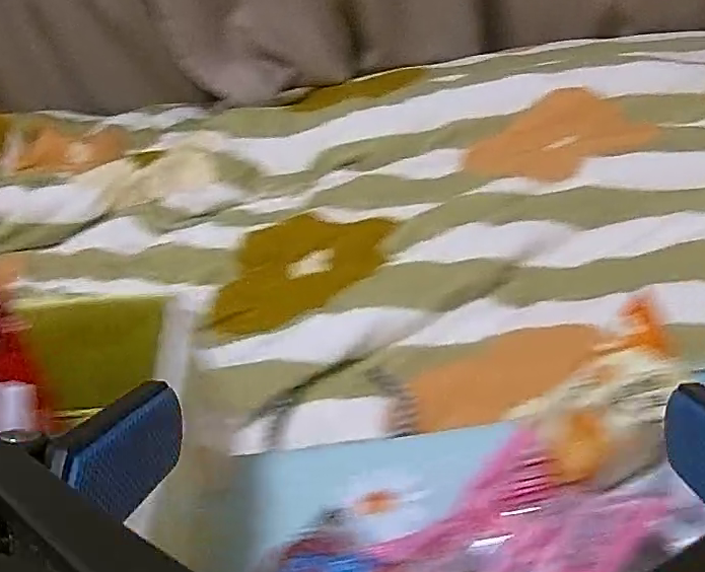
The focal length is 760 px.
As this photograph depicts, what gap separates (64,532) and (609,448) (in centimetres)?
33.4

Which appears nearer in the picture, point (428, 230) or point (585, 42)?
point (428, 230)

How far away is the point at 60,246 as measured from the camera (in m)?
1.15

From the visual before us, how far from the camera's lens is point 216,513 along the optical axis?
0.42m

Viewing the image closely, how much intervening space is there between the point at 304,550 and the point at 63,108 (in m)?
1.48

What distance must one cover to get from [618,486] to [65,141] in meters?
1.20

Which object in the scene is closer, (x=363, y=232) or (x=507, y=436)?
(x=507, y=436)

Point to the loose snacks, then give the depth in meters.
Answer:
[540, 481], 0.359 meters

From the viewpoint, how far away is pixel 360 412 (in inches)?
29.88

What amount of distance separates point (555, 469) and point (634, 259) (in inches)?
20.71

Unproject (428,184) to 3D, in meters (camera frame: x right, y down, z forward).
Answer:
(0.106, -0.143, 1.049)

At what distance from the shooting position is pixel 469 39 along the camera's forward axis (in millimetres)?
1445

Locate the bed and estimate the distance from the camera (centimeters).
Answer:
(509, 217), 92.8 centimeters

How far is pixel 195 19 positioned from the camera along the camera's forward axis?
4.385 feet

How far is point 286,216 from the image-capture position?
107.8 cm

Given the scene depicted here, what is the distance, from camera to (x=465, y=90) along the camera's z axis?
119.8 centimetres

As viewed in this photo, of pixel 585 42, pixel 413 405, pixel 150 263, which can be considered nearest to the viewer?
pixel 413 405

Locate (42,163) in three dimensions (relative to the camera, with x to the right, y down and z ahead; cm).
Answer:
(-55.3, -20.6, 124.8)

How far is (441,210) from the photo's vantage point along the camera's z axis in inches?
37.95
